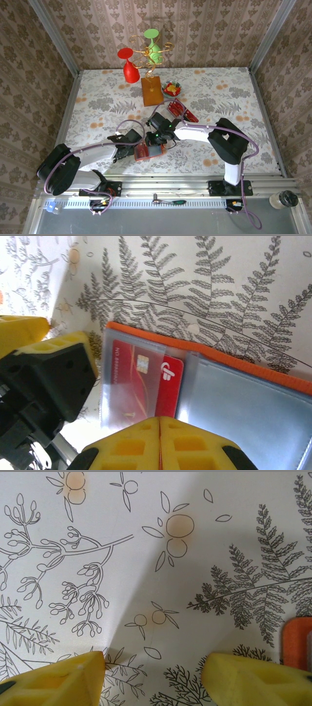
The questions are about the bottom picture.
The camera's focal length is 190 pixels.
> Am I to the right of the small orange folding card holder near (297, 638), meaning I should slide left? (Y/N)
N
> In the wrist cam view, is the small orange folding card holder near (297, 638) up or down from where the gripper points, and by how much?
up by 0.018 m
